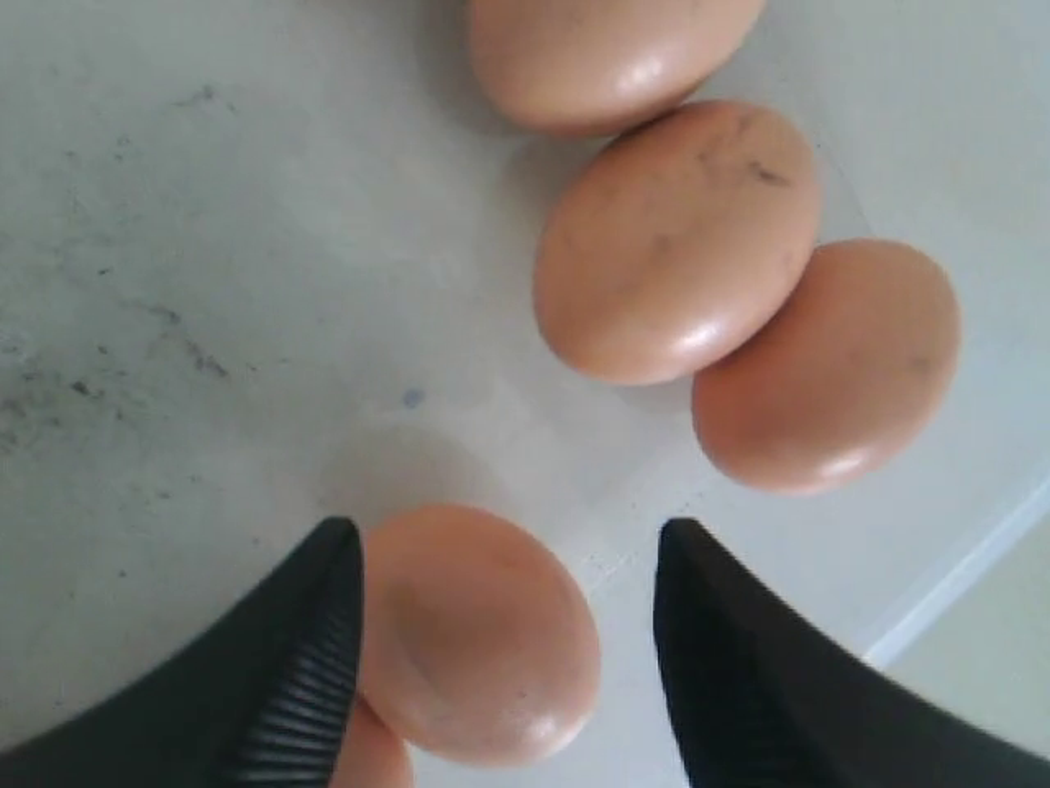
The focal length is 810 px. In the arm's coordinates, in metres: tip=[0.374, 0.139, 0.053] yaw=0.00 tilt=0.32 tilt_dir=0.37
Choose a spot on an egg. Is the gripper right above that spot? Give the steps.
Egg: at (474, 631)
Where the gripper would land: (467, 494)
Gap right in the picture ≈ -0.003 m
Gap up in the picture ≈ -0.015 m
Picture right, in the arm's axes = (cos(yaw), sin(yaw)) = (cos(0.00), sin(0.00)) = (1.000, 0.000)
Picture up, in the arm's axes = (-sin(yaw), cos(yaw)) = (0.000, 1.000)
Move = gap right · picture right + gap up · picture up = -0.003 · (1.000, 0.000) + (-0.015) · (0.000, 1.000) = (-0.003, -0.015) m
Target = tip + move = (0.374, 0.139) + (-0.003, -0.015) = (0.371, 0.124) m
Length of the move = √((-0.003)² + (-0.015)²) = 0.015 m
Lined up (within 0.02 m)? 0.015 < 0.02, so yes
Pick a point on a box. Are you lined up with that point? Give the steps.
Box: at (196, 296)
Where the gripper would land: (467, 494)
Gap right in the picture ≈ -0.045 m
Gap up in the picture ≈ 0.034 m
Picture right, in the arm's axes = (cos(yaw), sin(yaw)) = (cos(0.00), sin(0.00)) = (1.000, 0.000)
Picture up, in the arm's axes = (-sin(yaw), cos(yaw)) = (0.000, 1.000)
Move = gap right · picture right + gap up · picture up = -0.045 · (1.000, 0.000) + 0.034 · (0.000, 1.000) = (-0.045, 0.034) m
Target = tip + move = (0.374, 0.139) + (-0.045, 0.034) = (0.329, 0.173) m
Length of the move = √((-0.045)² + 0.034²) = 0.056 m
Lined up (within 0.02 m)? 0.056 ≥ 0.02, so no
